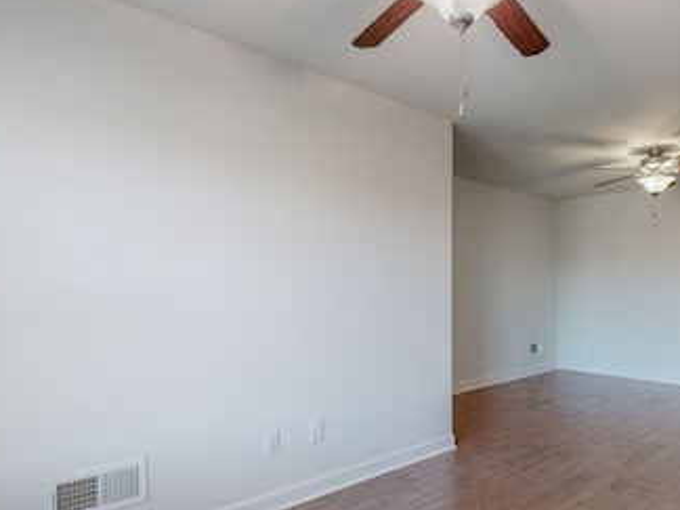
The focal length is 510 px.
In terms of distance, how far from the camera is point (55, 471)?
7.99 feet

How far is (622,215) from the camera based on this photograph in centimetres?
630

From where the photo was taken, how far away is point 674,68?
2.67 m

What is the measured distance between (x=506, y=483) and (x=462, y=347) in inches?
112

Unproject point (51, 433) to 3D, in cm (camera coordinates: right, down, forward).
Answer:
(-118, 77, 244)

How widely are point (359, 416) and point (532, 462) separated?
130 centimetres

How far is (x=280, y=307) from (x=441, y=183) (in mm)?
1613

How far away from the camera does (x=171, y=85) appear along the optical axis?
281 cm

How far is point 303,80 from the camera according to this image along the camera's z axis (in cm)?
321

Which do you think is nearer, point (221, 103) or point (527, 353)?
point (221, 103)

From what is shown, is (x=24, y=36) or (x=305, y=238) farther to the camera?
(x=305, y=238)

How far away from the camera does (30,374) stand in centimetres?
241

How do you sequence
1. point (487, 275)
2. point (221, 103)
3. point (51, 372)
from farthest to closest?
point (487, 275) → point (221, 103) → point (51, 372)

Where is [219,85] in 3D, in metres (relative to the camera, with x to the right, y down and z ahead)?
(-0.58, -0.88, 2.94)

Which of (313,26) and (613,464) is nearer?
(313,26)

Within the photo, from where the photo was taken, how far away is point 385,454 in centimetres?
344

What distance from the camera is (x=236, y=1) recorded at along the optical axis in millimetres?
2549

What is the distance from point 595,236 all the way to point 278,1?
567cm

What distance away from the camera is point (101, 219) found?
260 centimetres

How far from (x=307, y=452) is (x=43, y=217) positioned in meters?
1.81

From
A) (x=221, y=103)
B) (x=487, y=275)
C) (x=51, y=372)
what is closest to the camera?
(x=51, y=372)

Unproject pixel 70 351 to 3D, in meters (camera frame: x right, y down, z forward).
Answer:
(-1.13, 0.43, 2.50)

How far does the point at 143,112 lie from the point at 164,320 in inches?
39.4
